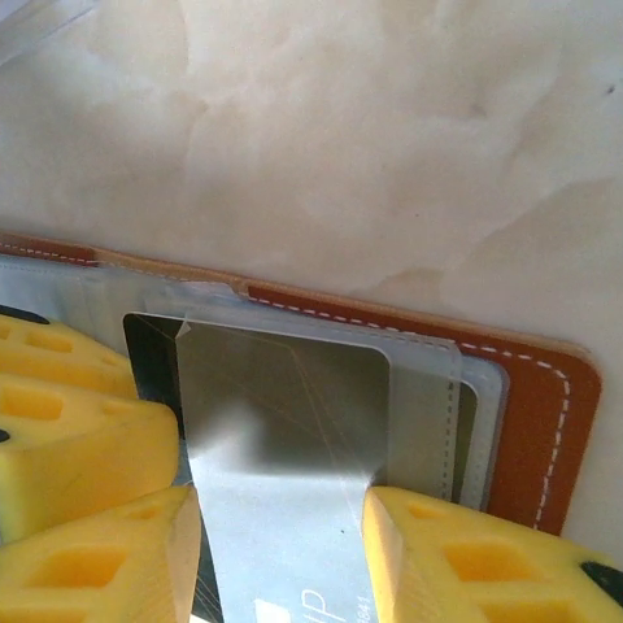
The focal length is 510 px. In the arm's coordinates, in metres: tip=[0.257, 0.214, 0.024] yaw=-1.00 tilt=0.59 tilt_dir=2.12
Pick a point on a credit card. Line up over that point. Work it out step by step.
Credit card: pixel (282, 414)
Where the gripper would land: (306, 485)
Gap right in the image ≈ -0.006 m
Gap up in the image ≈ 0.015 m
Image right, in the arm's axes = (cos(yaw), sin(yaw)) = (cos(-1.00), sin(-1.00)) = (0.540, -0.841)
Image up, in the arm's axes = (-sin(yaw), cos(yaw)) = (0.841, 0.540)
Move = gap right · image right + gap up · image up = -0.006 · (0.540, -0.841) + 0.015 · (0.841, 0.540) = (0.009, 0.013) m
Target = tip + move = (0.257, 0.214) + (0.009, 0.013) = (0.266, 0.227) m
Length of the move = √(0.009² + 0.013²) = 0.016 m
Lined up to begin with (within 0.02 m)? 0.016 < 0.02, so yes
